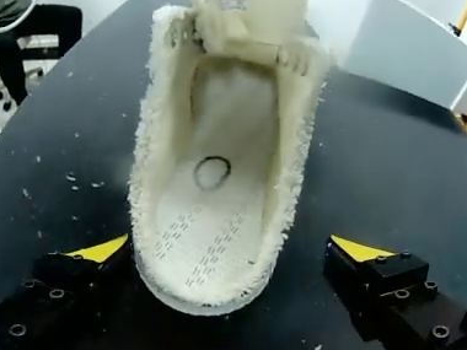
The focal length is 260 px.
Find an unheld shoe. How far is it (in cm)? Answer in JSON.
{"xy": [225, 106], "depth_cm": 21.5}
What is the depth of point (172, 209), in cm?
14.5
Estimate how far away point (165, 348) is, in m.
0.10
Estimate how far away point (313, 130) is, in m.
0.24
